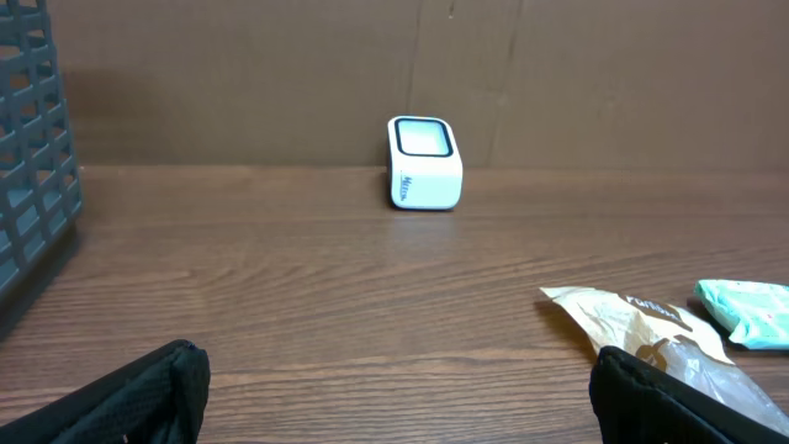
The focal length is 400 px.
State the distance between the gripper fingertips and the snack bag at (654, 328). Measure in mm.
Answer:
I estimate 278 mm.
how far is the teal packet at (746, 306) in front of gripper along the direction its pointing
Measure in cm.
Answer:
Something like 21.8 cm.
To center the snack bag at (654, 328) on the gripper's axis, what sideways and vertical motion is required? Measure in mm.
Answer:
The in-plane displacement from the gripper axis to the snack bag at (654, 328) amounts to 191 mm right and 126 mm down.
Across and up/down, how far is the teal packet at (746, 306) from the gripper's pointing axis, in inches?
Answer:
The gripper should go 12.5 in right and 6.0 in down.
